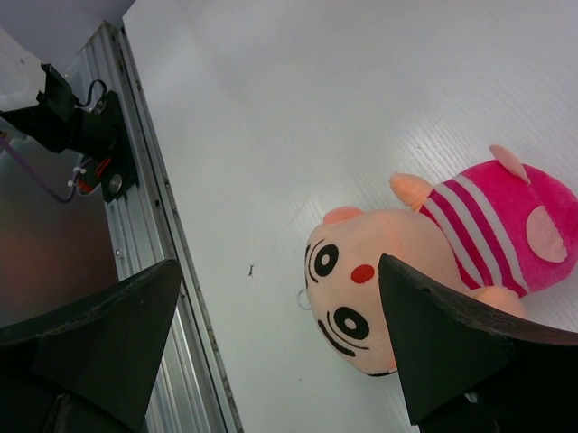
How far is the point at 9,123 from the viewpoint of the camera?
437 millimetres

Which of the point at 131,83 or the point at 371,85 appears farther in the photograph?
the point at 131,83

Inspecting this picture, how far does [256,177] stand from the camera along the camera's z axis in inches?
15.44

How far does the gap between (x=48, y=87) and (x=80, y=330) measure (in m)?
0.48

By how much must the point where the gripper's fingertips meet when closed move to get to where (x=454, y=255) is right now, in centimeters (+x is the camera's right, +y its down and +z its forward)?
(10.2, 0.2, 6.0)

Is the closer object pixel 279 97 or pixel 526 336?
pixel 526 336

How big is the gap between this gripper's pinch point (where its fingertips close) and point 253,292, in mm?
221

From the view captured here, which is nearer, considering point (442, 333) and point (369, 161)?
point (442, 333)

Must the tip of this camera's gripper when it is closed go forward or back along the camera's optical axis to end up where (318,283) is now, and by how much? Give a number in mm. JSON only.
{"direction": "forward", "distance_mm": 79}

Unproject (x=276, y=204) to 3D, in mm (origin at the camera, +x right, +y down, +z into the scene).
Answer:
(-14, -15, 369)

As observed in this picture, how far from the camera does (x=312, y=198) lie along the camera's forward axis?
0.35 m

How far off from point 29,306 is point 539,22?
2.550ft

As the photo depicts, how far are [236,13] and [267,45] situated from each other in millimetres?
92

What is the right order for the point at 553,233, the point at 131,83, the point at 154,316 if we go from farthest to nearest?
the point at 131,83 > the point at 553,233 > the point at 154,316

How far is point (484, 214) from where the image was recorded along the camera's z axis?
8.01 inches

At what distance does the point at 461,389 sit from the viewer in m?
0.08

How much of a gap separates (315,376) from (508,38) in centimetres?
32.0

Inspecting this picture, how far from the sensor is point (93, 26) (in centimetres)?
67.6

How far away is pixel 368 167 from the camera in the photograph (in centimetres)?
32.3

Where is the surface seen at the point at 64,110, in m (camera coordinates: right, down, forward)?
(-0.293, -0.141, 0.458)

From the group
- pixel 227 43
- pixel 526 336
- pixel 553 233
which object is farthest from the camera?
pixel 227 43

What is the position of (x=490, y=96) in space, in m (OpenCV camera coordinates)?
(0.158, -0.096, 0.279)

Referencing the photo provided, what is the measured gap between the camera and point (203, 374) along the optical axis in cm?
37.4

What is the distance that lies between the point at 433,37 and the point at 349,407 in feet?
1.07

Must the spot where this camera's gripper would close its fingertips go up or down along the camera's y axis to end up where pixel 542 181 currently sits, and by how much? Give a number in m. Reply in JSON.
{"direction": "up", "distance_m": 0.040}

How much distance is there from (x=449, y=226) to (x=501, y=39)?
18.1cm

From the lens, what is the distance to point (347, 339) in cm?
22.0
